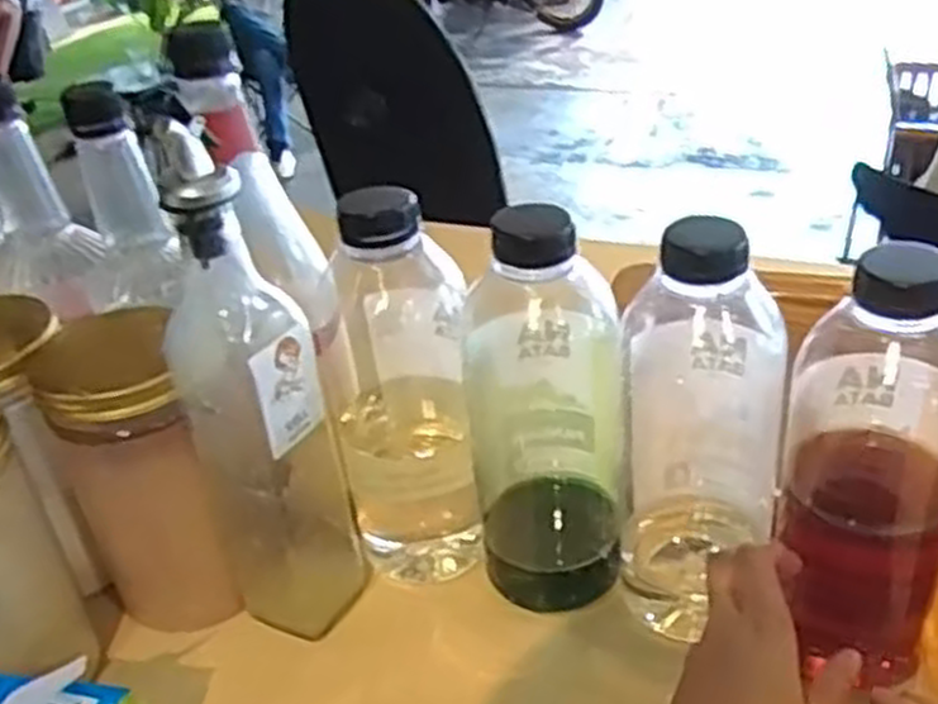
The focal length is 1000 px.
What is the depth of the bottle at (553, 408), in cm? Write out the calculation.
Endpoints: (542, 204), (542, 613)
Real size ~ 22.4 cm
Apparent size = 613 - 204 = 409 px
Depth = focal length * real size / apparent size = 1000 * 22.4 / 409 = 54.8 cm
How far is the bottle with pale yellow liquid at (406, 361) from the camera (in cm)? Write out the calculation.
Endpoints: (394, 187), (419, 584)
Real size ~ 22.5 cm
Apparent size = sqrt((419 - 394)**2 + (584 - 187)**2) = 398 px
Depth = focal length * real size / apparent size = 1000 * 22.5 / 398 = 56.5 cm
